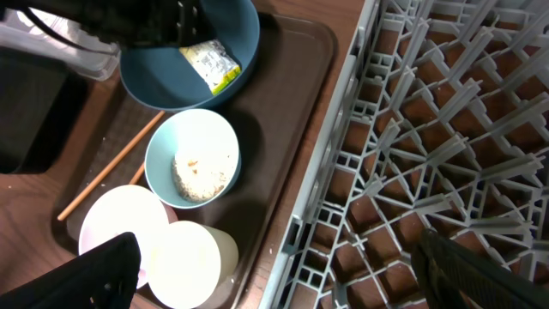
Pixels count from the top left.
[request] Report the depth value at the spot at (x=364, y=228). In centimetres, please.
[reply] Looks like 30.9 centimetres.
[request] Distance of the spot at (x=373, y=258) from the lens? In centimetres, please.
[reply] 30.1 centimetres.
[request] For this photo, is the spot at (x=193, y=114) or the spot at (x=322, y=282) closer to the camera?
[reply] Pretty sure it's the spot at (x=322, y=282).
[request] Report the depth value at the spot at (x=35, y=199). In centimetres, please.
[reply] 42.0 centimetres from the camera.
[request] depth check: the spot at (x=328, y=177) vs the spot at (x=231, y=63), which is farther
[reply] That's the spot at (x=231, y=63).
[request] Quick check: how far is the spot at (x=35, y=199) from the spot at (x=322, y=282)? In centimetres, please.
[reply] It comes to 43.7 centimetres.
